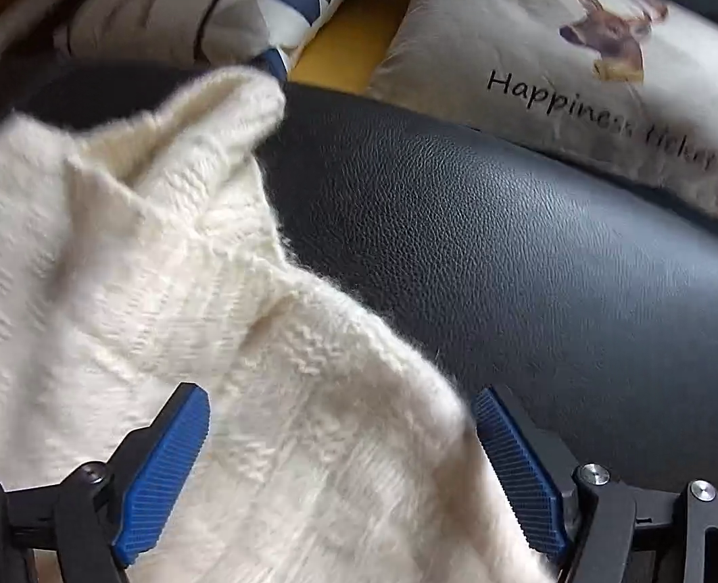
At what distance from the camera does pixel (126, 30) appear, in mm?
446 mm
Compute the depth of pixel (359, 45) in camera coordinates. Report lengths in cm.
48.9 cm
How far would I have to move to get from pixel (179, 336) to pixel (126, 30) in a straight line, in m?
0.572 m
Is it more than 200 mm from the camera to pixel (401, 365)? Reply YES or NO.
NO
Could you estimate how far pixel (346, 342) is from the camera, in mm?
127 mm
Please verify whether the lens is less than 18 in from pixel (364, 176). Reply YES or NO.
YES
